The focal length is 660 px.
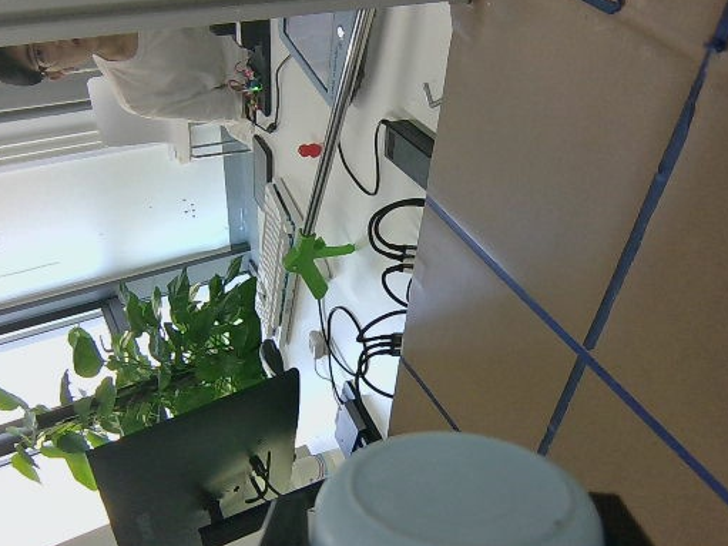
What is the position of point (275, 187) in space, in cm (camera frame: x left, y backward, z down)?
(16.4, -125.0, -15.9)

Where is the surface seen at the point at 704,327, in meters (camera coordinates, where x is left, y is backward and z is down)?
(-0.219, -0.416, 0.035)

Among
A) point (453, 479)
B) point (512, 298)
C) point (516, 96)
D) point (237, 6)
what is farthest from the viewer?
point (512, 298)

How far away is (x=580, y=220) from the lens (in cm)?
48.9

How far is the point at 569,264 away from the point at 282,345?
1109 millimetres

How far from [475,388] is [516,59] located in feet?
1.121

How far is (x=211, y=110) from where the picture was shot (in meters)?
1.510

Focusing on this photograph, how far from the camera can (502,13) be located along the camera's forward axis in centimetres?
50.3

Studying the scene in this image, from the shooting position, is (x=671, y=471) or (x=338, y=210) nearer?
(x=671, y=471)

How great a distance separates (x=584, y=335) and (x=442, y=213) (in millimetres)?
199

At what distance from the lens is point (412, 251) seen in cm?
81.0

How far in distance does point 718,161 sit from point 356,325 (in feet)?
2.543

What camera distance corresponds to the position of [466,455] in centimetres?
14.0

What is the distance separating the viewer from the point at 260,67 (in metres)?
1.163

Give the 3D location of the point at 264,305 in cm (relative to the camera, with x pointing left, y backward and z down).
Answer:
(22.3, -149.6, 7.4)

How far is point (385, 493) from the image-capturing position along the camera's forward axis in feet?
0.418

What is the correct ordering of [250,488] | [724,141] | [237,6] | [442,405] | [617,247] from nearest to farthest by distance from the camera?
[724,141]
[237,6]
[617,247]
[442,405]
[250,488]

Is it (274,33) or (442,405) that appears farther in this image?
(274,33)

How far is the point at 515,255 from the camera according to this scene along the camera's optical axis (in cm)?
57.0

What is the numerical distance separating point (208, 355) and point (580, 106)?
105.58 inches

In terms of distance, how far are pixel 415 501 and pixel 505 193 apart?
46.1cm

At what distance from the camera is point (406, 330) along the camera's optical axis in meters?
0.798

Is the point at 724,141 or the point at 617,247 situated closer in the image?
the point at 724,141
